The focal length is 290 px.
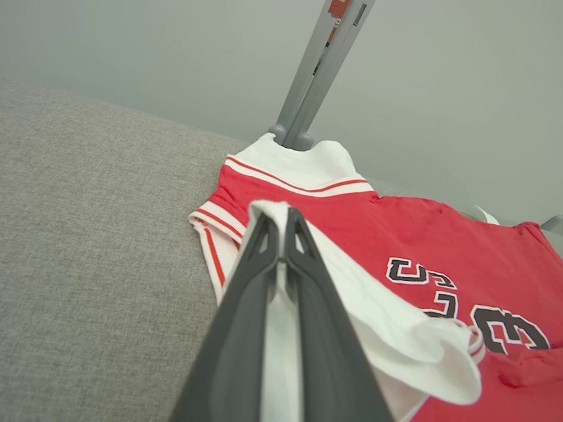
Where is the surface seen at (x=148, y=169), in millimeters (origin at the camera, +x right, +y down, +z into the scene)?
(-104, -33, 219)

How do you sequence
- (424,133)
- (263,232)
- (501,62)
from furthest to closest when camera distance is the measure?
(424,133), (501,62), (263,232)

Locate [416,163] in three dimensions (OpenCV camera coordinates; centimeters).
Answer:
(34.2, -12.2, 73.2)

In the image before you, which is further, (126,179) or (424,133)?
(424,133)

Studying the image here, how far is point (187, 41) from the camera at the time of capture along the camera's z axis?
1.579ft

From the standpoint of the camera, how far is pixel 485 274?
280 millimetres

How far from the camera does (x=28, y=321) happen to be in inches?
5.01

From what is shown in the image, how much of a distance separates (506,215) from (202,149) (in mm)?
1042

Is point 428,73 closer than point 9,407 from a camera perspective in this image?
No

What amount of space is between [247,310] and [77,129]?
0.242 meters

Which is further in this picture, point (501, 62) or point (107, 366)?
point (501, 62)

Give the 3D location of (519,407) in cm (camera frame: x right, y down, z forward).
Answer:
(16.0, 13.3, 19.1)

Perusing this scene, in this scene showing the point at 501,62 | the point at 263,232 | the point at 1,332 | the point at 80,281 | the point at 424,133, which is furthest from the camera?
the point at 424,133

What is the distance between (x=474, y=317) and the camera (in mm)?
230

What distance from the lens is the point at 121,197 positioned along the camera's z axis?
7.54 inches

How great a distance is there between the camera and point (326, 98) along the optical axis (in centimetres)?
58.5

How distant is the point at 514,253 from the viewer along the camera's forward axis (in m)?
0.332

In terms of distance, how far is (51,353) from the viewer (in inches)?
4.84

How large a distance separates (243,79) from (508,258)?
0.498 metres

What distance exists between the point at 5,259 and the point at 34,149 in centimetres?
9.4

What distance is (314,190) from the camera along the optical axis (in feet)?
0.889

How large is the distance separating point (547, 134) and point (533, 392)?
0.758 m

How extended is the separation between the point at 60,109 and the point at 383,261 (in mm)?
307
